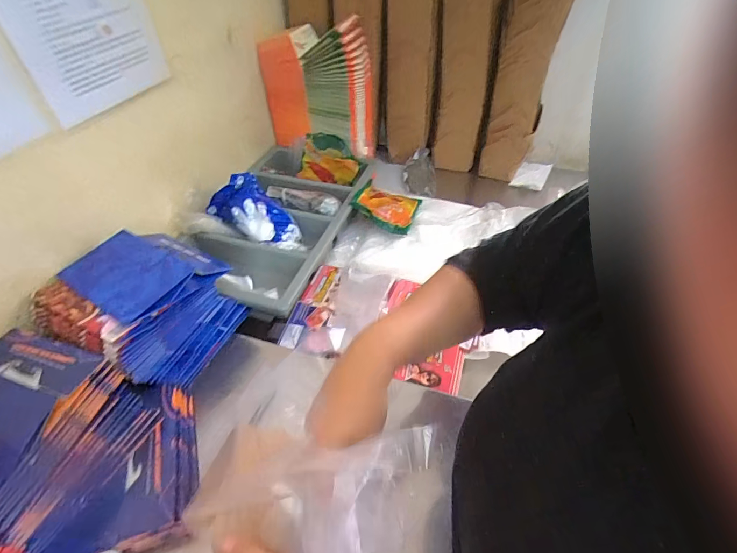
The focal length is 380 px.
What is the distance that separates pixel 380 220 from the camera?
79.4 centimetres

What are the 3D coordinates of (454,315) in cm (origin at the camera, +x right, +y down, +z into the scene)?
(8.7, 3.9, 38.7)

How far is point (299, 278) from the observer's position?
636 mm

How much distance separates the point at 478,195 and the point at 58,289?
87.7cm

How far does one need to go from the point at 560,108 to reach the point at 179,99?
845 millimetres

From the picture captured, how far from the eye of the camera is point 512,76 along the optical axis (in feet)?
2.58

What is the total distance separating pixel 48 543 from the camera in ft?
1.29

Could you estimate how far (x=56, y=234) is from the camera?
0.55m

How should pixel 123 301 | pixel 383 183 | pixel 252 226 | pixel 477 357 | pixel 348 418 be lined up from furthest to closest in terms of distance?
pixel 383 183 > pixel 252 226 > pixel 477 357 > pixel 123 301 > pixel 348 418

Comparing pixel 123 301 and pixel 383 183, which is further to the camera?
pixel 383 183

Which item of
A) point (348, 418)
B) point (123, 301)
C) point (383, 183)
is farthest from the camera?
point (383, 183)

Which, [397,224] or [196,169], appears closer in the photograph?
[397,224]

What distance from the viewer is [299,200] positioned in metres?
0.79

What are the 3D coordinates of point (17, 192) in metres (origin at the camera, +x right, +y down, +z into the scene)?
(-0.457, -0.109, 0.498)

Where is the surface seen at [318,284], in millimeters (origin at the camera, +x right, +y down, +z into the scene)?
(-93, 14, 709)

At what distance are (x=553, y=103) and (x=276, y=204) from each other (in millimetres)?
668

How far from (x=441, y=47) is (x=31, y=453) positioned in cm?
90.7

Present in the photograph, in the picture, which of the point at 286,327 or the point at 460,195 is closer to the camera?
the point at 286,327

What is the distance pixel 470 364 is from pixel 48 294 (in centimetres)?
61.0

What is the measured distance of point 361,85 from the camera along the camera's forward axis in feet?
2.72

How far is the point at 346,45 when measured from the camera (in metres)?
0.75

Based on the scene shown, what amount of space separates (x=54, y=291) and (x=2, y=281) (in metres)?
0.06

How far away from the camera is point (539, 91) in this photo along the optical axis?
32.47 inches
